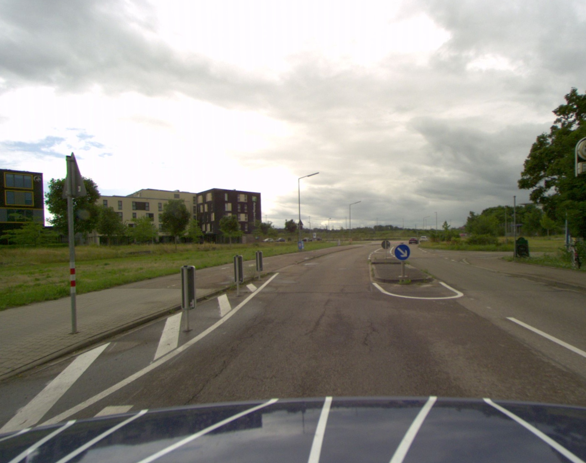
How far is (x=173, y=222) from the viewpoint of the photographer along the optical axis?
3765 cm

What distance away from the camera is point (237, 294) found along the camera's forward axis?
9.82 m

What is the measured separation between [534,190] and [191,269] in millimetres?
23528

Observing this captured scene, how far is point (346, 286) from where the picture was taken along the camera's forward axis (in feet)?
35.1

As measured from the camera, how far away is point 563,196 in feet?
41.7

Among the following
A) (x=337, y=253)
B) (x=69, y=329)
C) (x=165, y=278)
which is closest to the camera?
(x=69, y=329)

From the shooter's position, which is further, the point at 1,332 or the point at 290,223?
the point at 290,223

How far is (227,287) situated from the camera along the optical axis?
34.8ft

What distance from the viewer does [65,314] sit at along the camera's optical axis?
7.66 metres

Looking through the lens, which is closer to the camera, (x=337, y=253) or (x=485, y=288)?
(x=485, y=288)

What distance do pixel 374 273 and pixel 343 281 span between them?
197cm

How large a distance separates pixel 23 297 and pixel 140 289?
2.81m

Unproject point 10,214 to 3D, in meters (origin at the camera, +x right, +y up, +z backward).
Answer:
(-53.94, 3.10, -67.46)

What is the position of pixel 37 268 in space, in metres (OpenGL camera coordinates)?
(-15.72, -2.39, -21.37)

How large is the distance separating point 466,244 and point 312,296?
119 feet

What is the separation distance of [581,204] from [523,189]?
30.9ft

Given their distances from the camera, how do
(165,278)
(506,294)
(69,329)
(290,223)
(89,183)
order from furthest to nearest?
(290,223)
(89,183)
(165,278)
(506,294)
(69,329)

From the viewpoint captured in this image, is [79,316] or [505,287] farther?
[505,287]

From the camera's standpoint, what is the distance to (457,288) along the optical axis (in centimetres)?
916

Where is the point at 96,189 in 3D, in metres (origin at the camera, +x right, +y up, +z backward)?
(-16.08, 3.37, -28.20)

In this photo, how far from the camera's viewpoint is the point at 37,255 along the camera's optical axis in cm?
2916

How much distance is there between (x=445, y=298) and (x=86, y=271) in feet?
59.6

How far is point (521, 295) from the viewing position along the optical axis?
7.97m
